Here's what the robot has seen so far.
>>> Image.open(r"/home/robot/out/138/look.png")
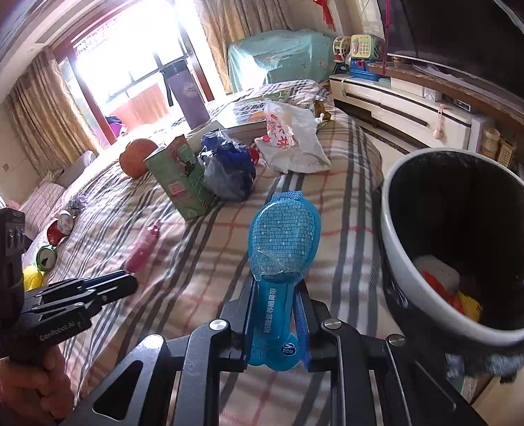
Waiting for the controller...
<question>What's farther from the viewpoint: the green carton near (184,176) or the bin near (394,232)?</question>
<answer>The green carton.</answer>
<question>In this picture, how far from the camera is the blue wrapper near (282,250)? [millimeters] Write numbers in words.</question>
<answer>One hundred fourteen millimetres.</answer>
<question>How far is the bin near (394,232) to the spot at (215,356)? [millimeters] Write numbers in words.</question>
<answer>One hundred twenty-two millimetres.</answer>
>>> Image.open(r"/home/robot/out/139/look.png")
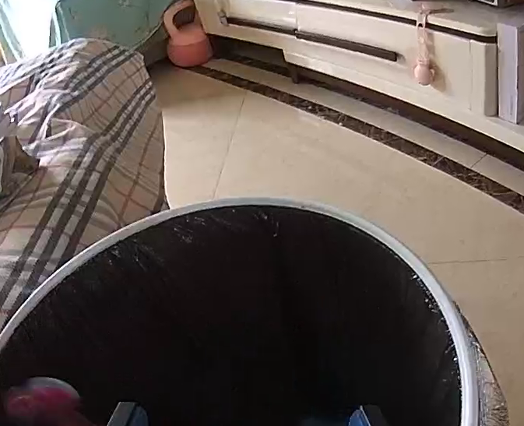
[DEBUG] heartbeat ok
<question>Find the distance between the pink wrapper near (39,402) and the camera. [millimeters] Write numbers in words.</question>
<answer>One hundred eighty-two millimetres.</answer>
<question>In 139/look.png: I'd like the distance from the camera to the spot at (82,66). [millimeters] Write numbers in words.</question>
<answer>Five hundred fifty-five millimetres.</answer>
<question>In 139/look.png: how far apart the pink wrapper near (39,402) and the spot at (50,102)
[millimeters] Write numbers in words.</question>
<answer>Three hundred seventy-one millimetres.</answer>
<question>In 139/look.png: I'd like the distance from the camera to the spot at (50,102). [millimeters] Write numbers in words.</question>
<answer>Four hundred sixty-six millimetres.</answer>
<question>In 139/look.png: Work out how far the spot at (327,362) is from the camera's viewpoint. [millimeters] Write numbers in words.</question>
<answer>Two hundred fifty-six millimetres.</answer>
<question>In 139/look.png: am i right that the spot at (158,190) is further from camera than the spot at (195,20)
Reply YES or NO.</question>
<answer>NO.</answer>
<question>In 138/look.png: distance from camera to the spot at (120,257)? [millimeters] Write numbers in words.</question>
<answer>Two hundred thirty-four millimetres.</answer>
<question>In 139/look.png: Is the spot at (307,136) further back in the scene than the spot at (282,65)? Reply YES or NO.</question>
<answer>NO.</answer>
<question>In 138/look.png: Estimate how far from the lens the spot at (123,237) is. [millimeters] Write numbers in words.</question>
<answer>Two hundred sixty-nine millimetres.</answer>
